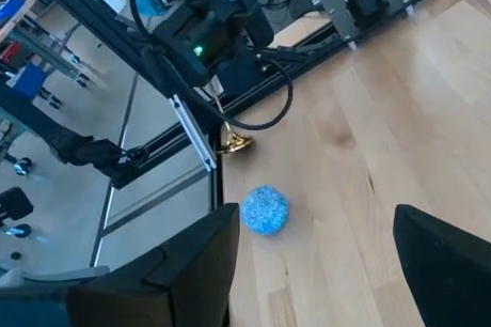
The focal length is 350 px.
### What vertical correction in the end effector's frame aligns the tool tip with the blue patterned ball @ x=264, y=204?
Down by 0.162m.

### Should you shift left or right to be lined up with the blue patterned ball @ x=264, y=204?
Left.

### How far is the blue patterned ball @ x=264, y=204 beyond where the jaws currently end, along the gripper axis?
0.314m.

